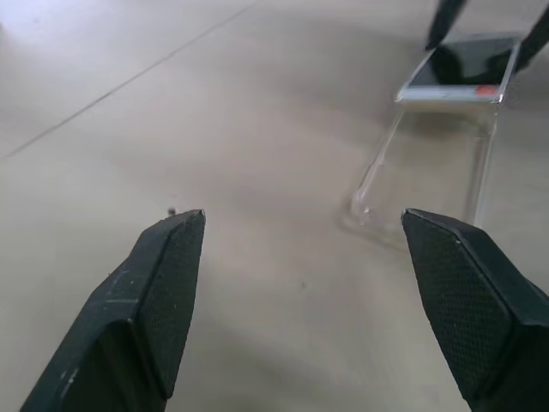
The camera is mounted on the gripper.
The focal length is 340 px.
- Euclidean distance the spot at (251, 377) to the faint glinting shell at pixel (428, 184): 12.9 cm
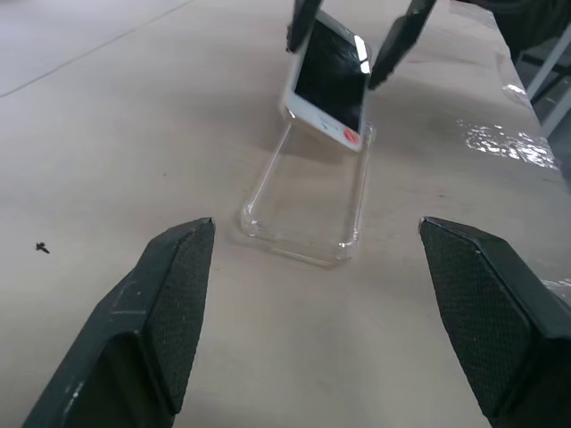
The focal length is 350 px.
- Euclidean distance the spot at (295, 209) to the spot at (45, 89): 19.9 cm
